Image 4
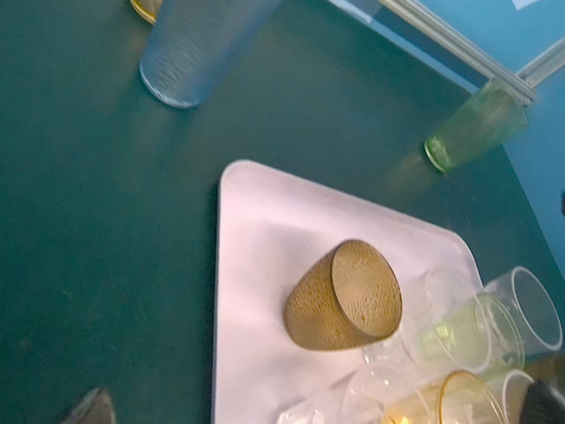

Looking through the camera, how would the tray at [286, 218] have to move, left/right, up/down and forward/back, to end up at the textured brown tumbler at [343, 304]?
47 millimetres to the right, then 41 millimetres down, then 105 millimetres back

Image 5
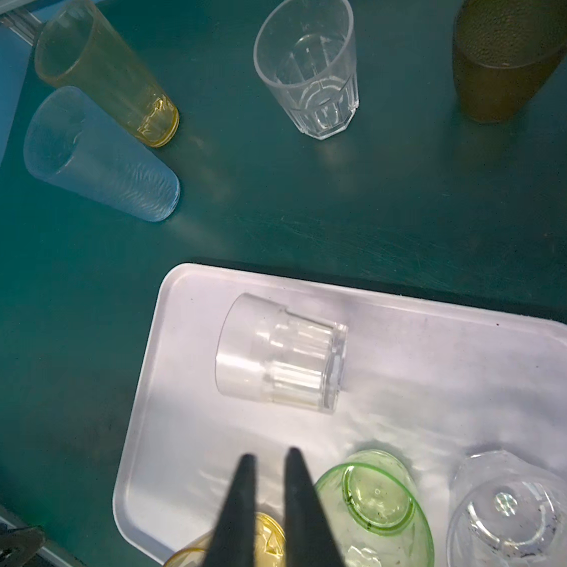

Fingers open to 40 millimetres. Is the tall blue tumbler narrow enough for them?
no

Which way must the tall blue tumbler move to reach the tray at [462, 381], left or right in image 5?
right

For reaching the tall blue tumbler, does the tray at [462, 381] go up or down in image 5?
up

